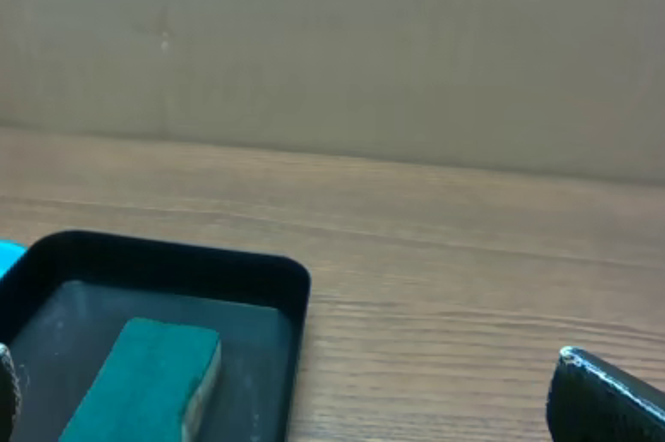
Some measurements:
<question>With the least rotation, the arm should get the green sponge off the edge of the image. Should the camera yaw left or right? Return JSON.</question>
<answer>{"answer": "right"}</answer>
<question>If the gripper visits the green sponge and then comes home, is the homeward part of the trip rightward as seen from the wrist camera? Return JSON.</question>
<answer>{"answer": "yes"}</answer>
